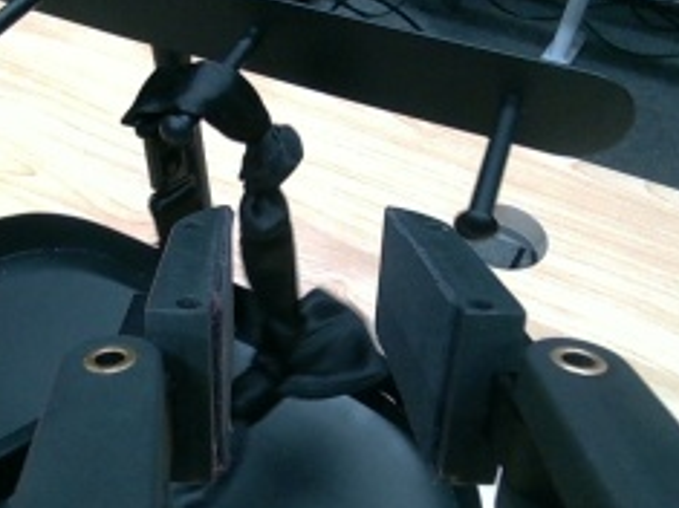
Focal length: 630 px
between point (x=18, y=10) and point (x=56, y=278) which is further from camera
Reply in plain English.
Farther: point (x=56, y=278)
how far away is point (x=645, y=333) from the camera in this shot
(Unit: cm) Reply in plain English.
I'd estimate 33.1 centimeters.
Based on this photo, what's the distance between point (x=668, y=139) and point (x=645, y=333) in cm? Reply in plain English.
Around 128.2 centimeters.
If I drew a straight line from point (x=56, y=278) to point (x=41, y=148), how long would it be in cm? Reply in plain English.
About 11.8 centimeters, straight-line.
